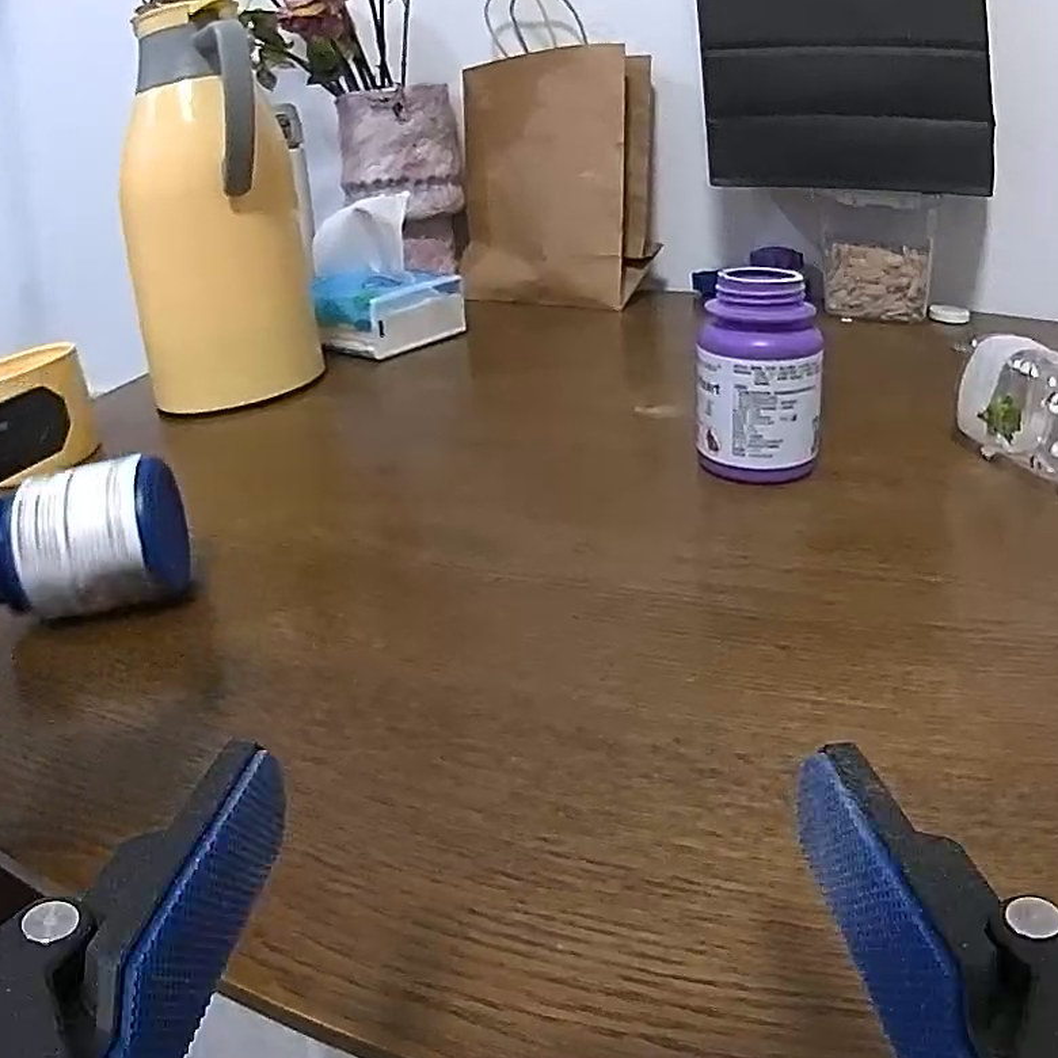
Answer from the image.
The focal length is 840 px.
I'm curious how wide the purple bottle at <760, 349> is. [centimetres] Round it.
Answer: About 6 centimetres, judging by the image.
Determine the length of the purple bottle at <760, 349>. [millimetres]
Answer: Around 105 millimetres, longest side.
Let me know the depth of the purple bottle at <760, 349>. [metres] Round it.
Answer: The purple bottle at <760, 349> sits about 0.38 metres away.
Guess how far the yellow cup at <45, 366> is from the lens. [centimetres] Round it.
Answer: The depth is 49 centimetres.
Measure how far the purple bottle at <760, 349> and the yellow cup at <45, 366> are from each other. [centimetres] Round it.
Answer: My estimate is 45 centimetres.
